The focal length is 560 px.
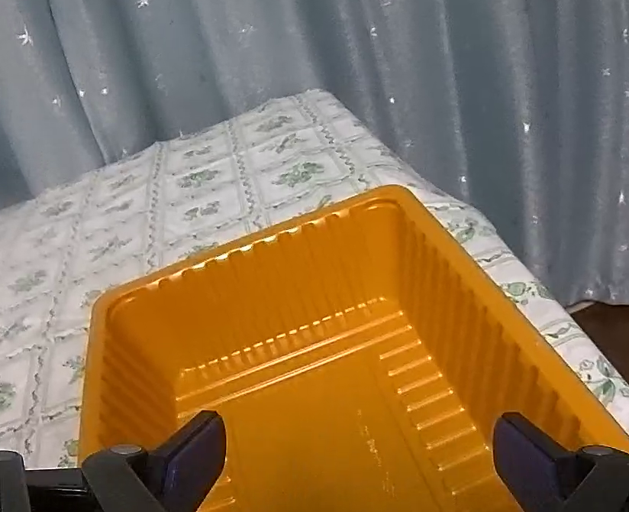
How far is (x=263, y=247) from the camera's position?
358mm

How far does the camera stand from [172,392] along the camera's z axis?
352 mm

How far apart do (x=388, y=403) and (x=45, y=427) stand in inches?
9.49

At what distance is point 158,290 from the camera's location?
1.161 ft

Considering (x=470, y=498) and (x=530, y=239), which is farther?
(x=530, y=239)

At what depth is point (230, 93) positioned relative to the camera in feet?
2.671

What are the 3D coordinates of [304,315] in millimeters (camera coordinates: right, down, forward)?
(-7, 39, 373)

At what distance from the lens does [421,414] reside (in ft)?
0.955

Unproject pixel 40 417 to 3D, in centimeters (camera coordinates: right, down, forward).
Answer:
(-20.0, 11.3, 36.8)

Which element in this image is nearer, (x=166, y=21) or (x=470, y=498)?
(x=470, y=498)

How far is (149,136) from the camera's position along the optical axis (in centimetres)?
83.2

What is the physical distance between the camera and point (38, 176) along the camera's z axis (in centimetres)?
77.9

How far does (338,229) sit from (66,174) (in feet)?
1.903

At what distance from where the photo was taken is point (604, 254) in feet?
3.963

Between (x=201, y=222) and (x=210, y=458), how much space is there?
1.420 feet

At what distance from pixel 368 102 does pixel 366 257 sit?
1.970ft

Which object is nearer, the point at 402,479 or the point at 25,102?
the point at 402,479

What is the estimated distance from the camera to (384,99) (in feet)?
3.014

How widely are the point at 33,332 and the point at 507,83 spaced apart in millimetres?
757

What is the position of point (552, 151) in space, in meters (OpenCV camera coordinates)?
(0.430, -0.195, 0.970)

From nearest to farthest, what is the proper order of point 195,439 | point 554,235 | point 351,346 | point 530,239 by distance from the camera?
point 195,439 < point 351,346 < point 530,239 < point 554,235

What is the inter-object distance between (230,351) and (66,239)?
1.072 ft

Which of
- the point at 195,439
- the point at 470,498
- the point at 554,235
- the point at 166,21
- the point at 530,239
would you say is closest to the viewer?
the point at 195,439
